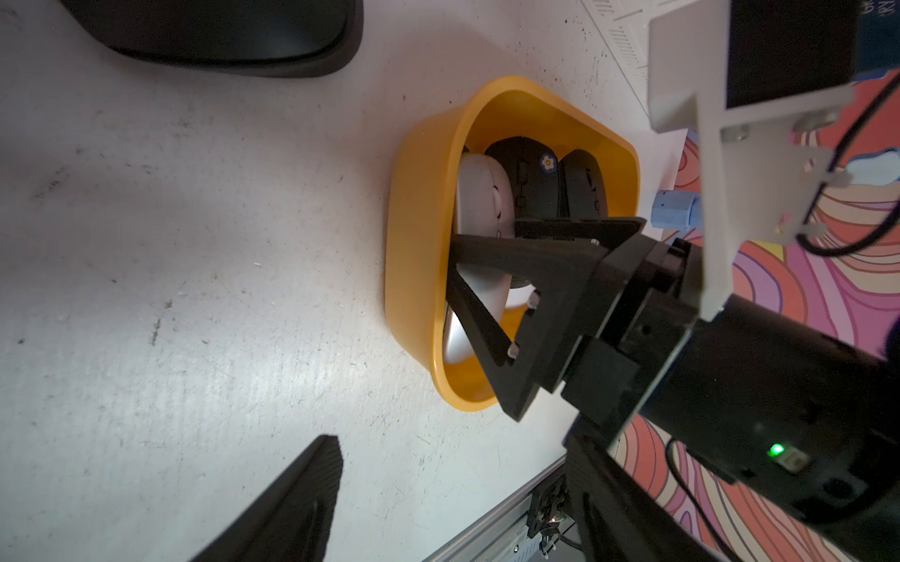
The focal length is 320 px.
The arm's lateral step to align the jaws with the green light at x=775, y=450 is 0.11m right.
